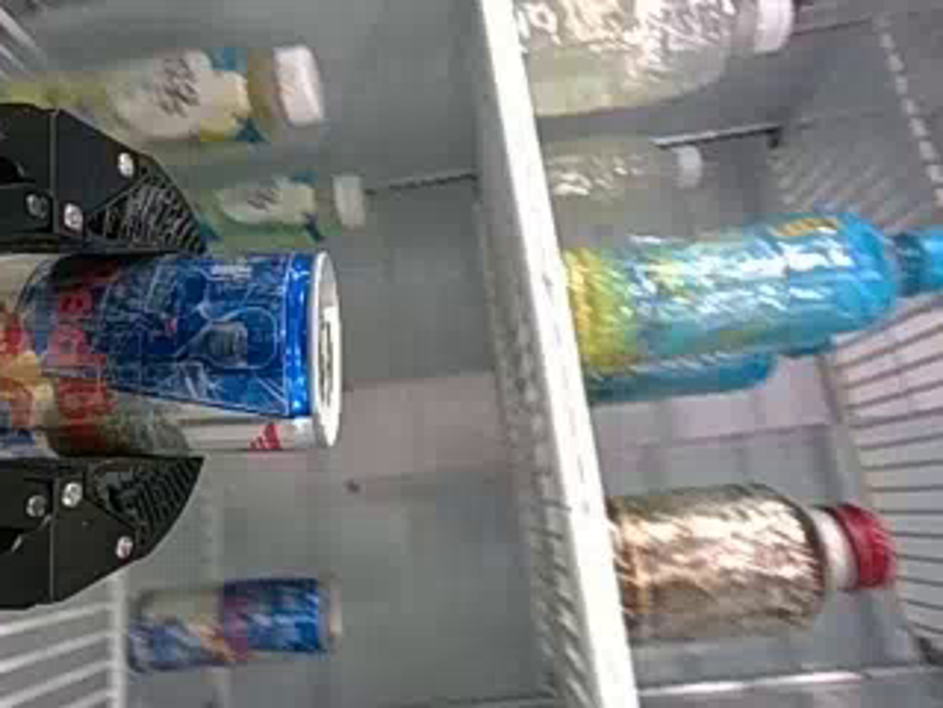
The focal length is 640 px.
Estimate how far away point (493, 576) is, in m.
0.550
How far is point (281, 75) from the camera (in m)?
0.347
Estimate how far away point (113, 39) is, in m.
0.408
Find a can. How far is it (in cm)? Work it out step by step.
Pixel: (237, 623)
Opposite edges: (127, 637), (340, 609)
Size in the image = sqrt((340 - 127)^2 + (637 - 609)^2) = 215 px
Actual size: about 13.8 cm
Depth = focal length * actual size / size in the image = 640 * 13.8 / 215 = 41.1 cm
